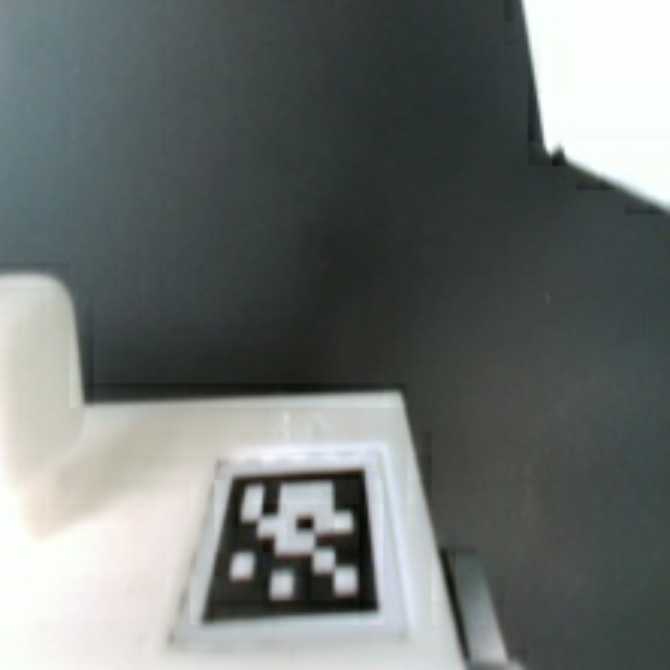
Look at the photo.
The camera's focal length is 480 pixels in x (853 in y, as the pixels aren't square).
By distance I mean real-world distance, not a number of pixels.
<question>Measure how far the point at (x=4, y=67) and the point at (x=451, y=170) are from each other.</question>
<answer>0.102 m.</answer>
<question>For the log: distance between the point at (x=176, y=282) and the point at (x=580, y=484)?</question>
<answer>0.107 m.</answer>
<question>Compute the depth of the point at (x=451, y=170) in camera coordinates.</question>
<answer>0.111 m.</answer>
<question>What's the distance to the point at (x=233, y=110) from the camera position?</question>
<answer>0.109 m.</answer>
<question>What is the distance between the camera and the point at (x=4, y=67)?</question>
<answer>0.108 m.</answer>
